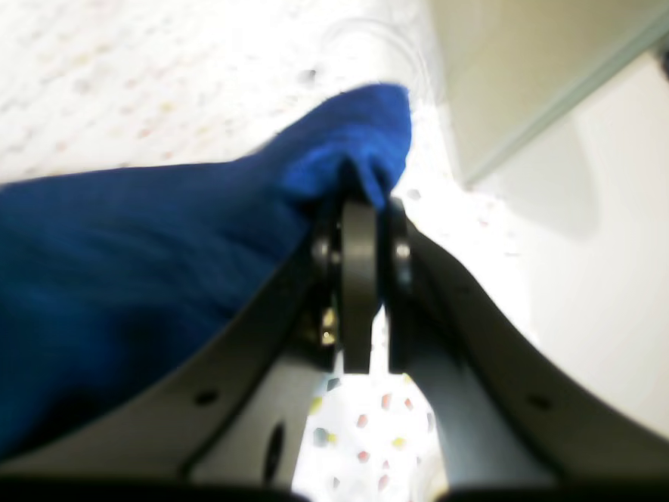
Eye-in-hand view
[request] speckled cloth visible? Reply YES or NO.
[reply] YES
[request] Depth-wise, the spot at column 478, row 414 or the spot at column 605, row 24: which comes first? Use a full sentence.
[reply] Of the spot at column 478, row 414 and the spot at column 605, row 24, the camera is closer to the spot at column 478, row 414.
